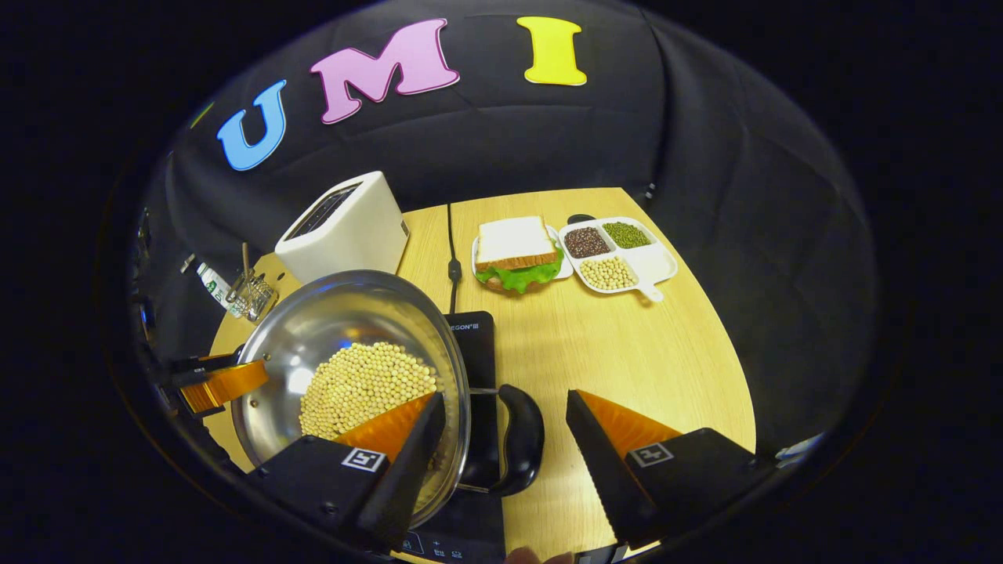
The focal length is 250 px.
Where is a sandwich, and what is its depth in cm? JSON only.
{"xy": [517, 261], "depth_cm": 32.0}
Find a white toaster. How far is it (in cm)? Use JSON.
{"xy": [346, 236], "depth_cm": 27.8}
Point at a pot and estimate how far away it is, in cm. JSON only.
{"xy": [360, 306], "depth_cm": 22.7}
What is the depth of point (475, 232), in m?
0.468
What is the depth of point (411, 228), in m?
0.520
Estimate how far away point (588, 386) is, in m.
0.236
